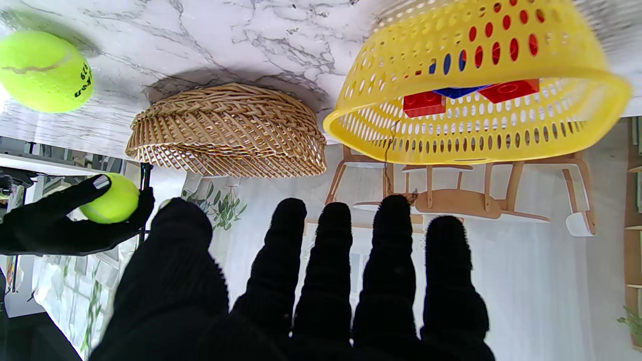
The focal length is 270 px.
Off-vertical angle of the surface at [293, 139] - 2°
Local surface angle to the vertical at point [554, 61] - 20°
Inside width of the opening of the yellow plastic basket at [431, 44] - 16.9 centimeters
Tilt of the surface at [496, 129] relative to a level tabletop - 74°
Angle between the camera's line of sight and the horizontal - 8°
